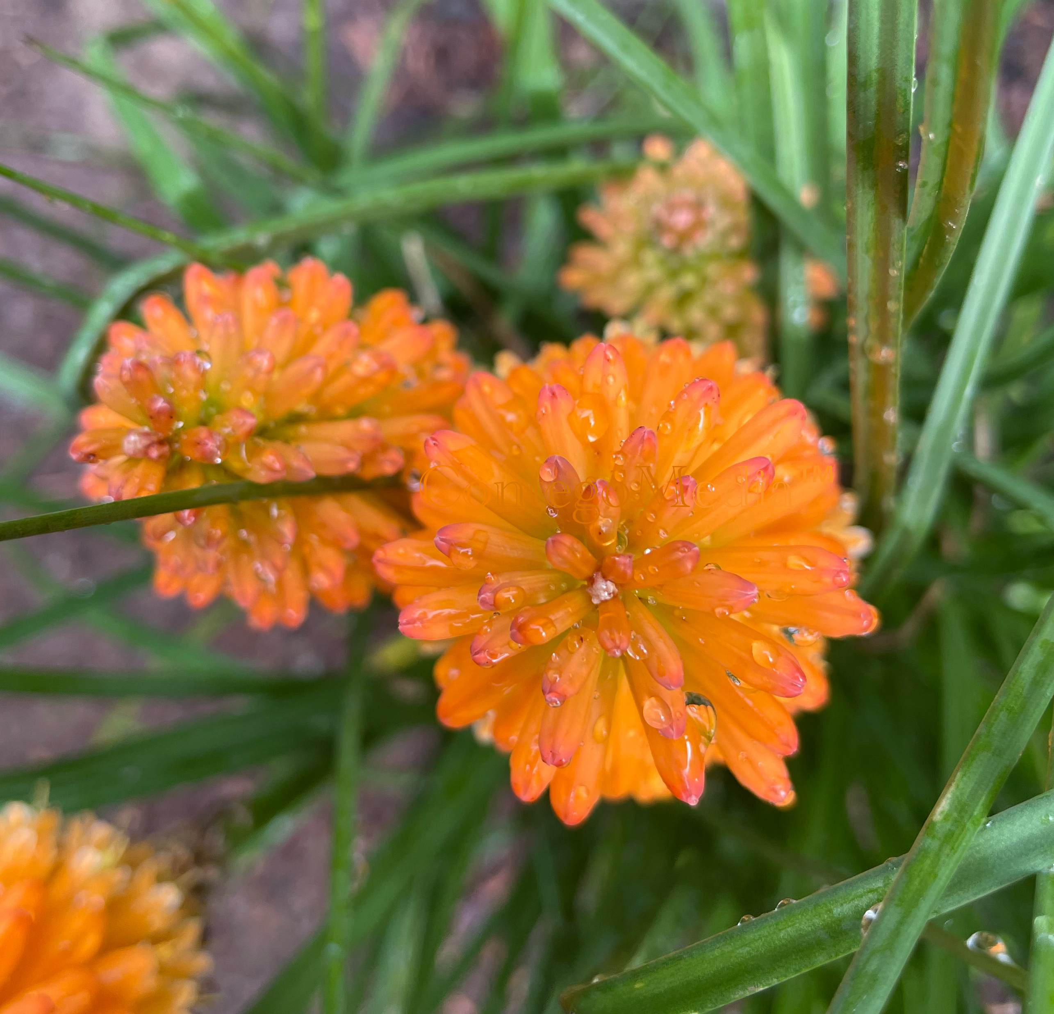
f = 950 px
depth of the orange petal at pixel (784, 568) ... 0.12 m
